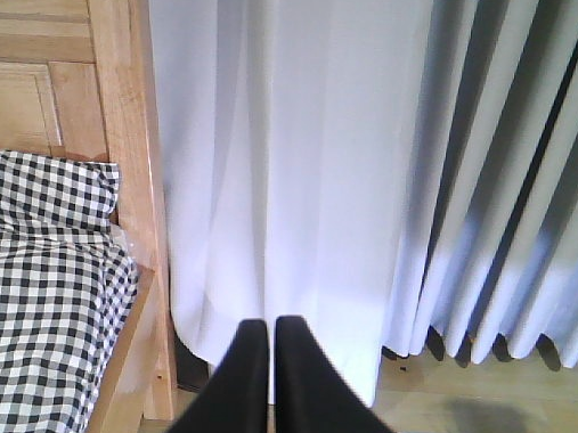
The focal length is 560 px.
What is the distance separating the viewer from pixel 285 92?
2.747ft

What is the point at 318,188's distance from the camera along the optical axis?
3.123 ft

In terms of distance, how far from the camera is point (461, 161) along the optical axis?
3.385 ft

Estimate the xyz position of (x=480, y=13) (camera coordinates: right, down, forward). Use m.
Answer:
(0.311, -0.332, 0.936)

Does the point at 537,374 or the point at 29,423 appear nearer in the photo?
the point at 29,423

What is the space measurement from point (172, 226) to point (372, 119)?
381mm

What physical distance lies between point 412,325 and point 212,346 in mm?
473

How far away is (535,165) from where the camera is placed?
1022 millimetres

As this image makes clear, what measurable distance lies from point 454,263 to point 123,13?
810mm

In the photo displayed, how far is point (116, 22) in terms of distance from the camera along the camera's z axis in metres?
0.720

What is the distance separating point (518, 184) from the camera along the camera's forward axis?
1035 mm

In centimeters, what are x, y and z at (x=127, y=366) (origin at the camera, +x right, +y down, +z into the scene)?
(-22.4, 20.8, 77.9)

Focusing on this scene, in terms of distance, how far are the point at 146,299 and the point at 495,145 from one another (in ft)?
2.232

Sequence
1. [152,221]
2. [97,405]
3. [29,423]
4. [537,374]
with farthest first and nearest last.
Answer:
[537,374] → [152,221] → [97,405] → [29,423]

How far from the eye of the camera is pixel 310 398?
0.086 meters

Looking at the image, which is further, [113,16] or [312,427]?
[113,16]

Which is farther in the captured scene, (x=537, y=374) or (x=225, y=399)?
(x=537, y=374)

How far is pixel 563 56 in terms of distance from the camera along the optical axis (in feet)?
3.020

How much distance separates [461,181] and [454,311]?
31.6cm

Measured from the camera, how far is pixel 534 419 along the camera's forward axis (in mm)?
1253

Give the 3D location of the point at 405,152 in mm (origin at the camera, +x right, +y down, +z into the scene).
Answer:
(186, -103, 912)

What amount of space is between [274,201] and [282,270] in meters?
0.137

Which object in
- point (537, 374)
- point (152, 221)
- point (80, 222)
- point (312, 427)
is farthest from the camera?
point (537, 374)
